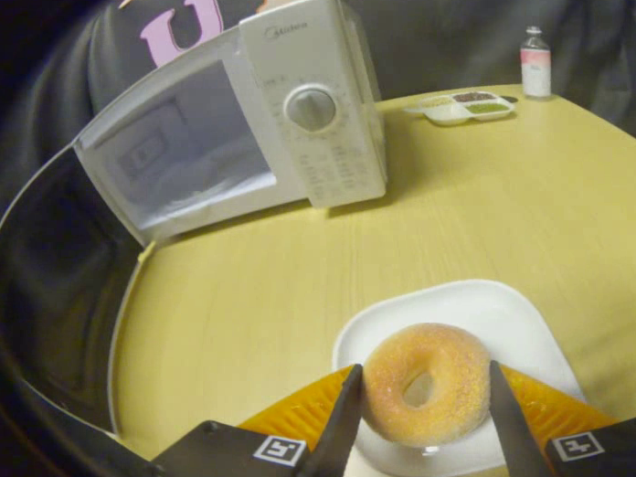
Camera-to-sugared doughnut @ [427, 384] range? No need to be exact. Answer in a sentence.
Answer: I'd estimate 5 in.
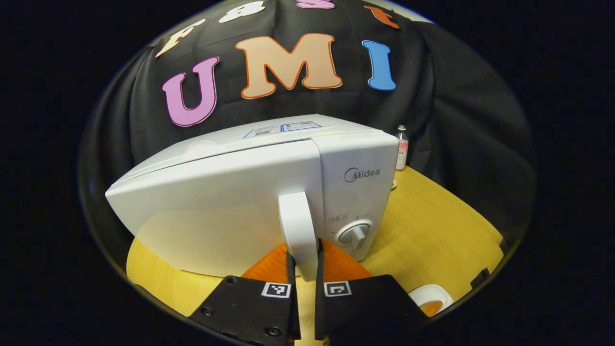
Camera-to-table @ [432, 230] range? No need to be exact. Answer in a sentence.
Answer: I'd estimate 9 in.
